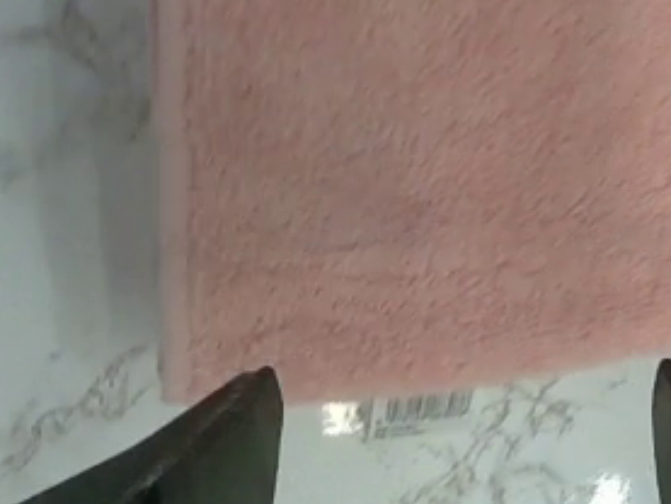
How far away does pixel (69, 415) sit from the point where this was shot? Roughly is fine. Around 212 millimeters.
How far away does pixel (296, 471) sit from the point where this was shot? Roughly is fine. Around 233 millimeters.
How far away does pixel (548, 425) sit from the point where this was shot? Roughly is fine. Around 251 millimeters.
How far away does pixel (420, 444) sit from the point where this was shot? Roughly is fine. Around 241 millimeters.
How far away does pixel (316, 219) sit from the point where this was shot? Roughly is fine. Around 186 millimeters.
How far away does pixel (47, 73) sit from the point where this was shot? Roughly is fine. Around 189 millimeters.
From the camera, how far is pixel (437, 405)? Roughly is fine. 239 millimeters or so.
